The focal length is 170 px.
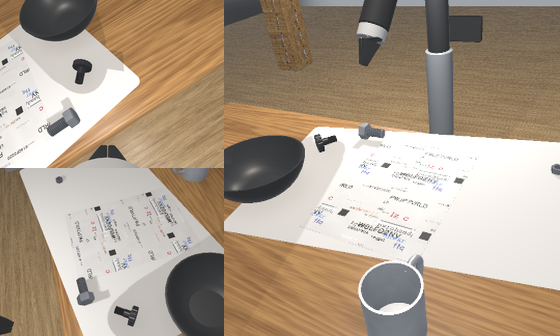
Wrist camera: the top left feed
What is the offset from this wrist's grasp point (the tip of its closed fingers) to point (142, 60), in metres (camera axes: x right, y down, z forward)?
(0.065, -0.114, 0.176)

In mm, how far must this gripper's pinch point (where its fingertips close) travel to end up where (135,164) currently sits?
806

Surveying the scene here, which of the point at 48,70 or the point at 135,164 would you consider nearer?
the point at 48,70

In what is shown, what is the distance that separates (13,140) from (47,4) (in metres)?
0.329

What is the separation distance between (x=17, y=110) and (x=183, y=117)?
0.820m

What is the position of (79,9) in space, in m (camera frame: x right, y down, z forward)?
(-0.081, -0.189, 0.437)

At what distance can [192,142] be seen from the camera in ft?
2.848

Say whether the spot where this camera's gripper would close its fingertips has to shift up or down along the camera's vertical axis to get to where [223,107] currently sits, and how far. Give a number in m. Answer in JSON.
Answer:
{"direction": "down", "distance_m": 0.058}

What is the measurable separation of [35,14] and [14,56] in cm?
11.6

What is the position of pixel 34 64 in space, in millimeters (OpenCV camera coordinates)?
(-182, -44, 403)

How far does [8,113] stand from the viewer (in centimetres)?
36.3

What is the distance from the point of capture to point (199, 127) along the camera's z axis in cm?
88.9

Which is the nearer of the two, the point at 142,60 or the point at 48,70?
the point at 142,60

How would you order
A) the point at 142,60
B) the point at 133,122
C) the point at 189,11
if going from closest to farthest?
the point at 133,122
the point at 142,60
the point at 189,11

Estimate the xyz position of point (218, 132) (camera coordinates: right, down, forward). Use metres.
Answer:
(0.531, 0.241, 0.860)

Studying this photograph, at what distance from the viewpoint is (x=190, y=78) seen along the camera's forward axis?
30.7 cm

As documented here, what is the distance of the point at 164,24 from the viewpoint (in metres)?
0.366

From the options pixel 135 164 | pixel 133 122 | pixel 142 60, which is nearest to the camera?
pixel 133 122

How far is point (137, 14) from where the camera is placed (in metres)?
0.396

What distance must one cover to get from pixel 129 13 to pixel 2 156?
39.5 cm

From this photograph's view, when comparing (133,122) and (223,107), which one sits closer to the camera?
(133,122)

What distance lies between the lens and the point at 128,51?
14.13 inches

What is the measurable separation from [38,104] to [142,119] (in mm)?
711

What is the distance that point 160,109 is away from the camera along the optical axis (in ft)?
3.183

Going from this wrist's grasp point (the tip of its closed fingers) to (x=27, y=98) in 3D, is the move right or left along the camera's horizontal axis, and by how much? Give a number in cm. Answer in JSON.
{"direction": "left", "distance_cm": 17.5}

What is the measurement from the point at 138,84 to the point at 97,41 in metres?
0.142

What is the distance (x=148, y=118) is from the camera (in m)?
0.965
